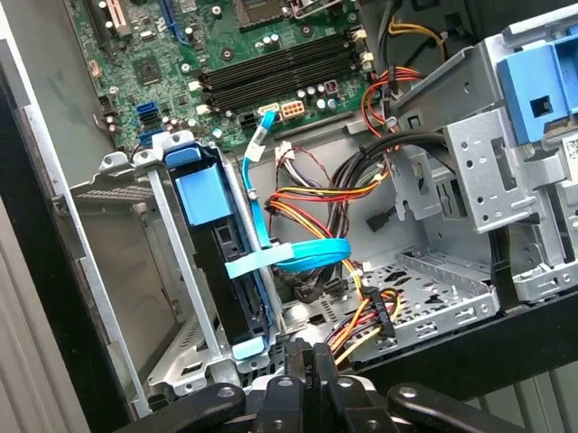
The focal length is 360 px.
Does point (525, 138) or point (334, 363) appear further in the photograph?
point (525, 138)

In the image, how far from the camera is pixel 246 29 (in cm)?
31.8

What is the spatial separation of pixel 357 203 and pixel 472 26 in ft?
0.666

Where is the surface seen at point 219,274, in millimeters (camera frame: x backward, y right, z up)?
(-190, -37, -28)

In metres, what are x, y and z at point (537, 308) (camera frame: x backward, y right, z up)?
(-0.181, 0.127, -0.045)

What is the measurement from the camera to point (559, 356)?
183 mm

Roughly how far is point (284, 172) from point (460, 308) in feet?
0.655

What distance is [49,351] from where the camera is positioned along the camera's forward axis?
338mm

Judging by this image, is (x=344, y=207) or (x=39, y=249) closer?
(x=39, y=249)

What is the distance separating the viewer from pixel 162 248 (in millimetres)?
336

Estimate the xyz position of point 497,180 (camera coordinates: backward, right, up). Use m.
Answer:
(-0.189, 0.111, 0.022)

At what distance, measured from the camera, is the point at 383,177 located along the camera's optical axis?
0.946 feet

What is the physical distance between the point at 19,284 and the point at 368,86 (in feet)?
1.236

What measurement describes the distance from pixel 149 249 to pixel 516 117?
11.68 inches

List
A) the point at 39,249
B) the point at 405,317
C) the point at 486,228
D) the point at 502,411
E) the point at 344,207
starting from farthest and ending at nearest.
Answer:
the point at 502,411, the point at 344,207, the point at 405,317, the point at 486,228, the point at 39,249

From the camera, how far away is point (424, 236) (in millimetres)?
353

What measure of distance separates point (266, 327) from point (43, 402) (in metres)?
0.291

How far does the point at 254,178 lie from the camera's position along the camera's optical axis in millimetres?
336

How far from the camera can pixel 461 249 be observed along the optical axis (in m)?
0.285

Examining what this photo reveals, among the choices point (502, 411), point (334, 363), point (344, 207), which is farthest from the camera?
point (502, 411)

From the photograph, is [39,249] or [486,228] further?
[486,228]

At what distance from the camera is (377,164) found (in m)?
0.302

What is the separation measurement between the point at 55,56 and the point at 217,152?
17.6cm
